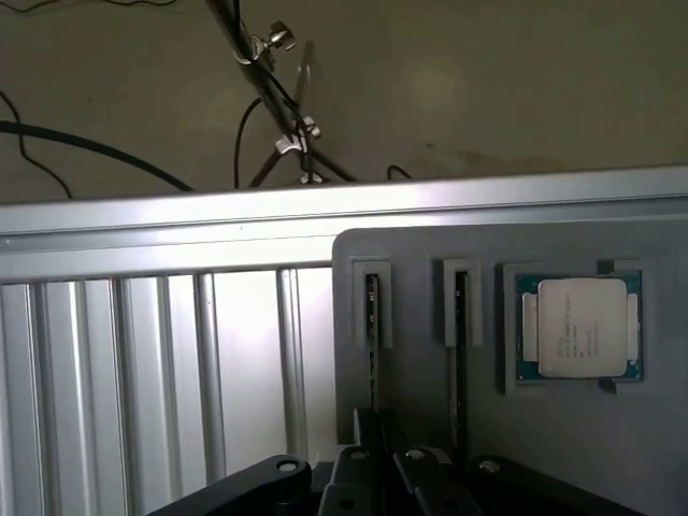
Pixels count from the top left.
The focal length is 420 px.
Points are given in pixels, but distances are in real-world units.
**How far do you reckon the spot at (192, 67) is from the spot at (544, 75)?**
0.883 meters.

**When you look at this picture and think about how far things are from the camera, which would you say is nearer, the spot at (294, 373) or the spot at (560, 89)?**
The spot at (294, 373).

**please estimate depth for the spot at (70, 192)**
1.055 meters.

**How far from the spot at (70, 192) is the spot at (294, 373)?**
1.107 meters.

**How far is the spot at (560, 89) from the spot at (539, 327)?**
1.090 meters.

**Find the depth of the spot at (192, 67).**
1.056 meters.

